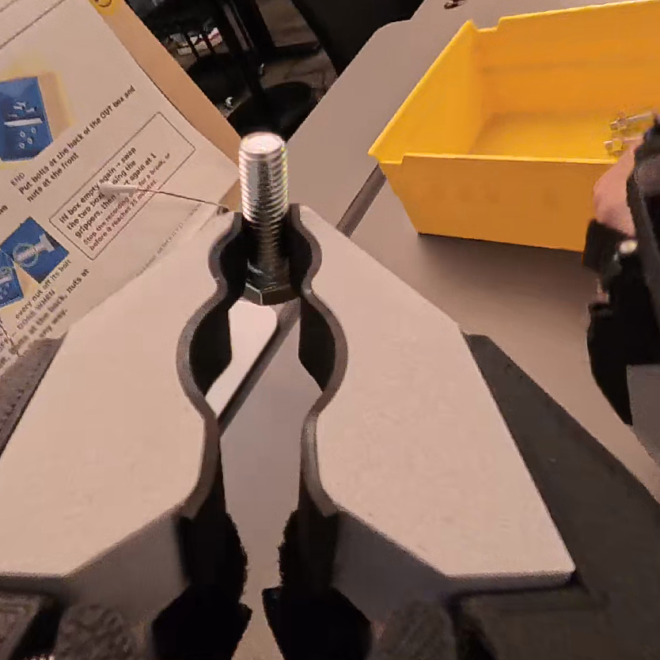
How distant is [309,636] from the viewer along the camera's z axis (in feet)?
1.311

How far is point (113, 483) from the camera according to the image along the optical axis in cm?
7.3

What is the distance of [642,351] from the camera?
11.69 inches

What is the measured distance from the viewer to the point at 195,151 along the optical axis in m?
0.482

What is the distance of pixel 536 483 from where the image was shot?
7.8 cm

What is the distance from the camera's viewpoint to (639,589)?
0.224ft

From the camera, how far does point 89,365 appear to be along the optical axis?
0.089 m

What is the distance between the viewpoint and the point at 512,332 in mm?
495
